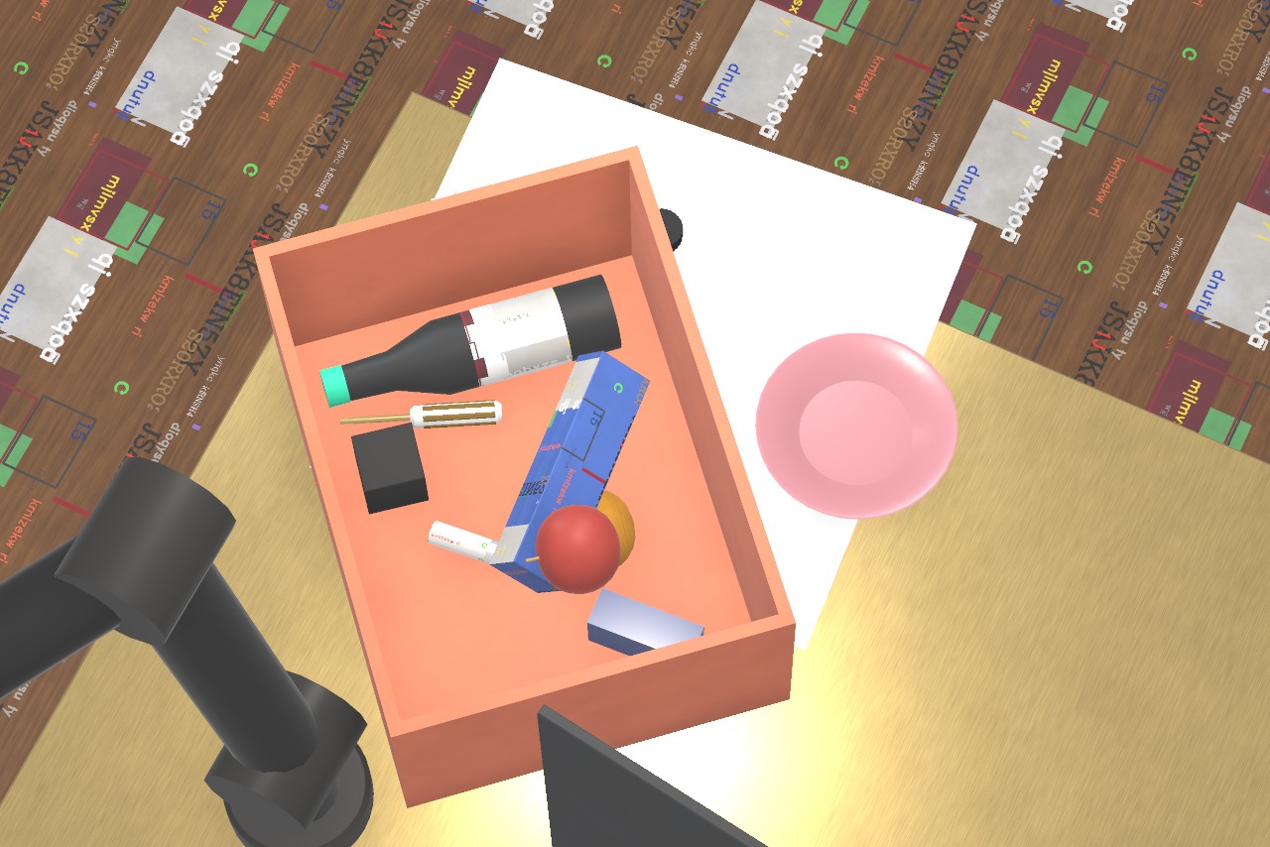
How far into the scene is the box seen at (571, 458), counting from the camera (m)?
2.81 m.
Find the distance between the plate seen at (856, 425) and the camera. Answer in m.
2.93 m.
Could you estimate how far the surface at (612, 557) is from the camera (m)?
2.74 m.
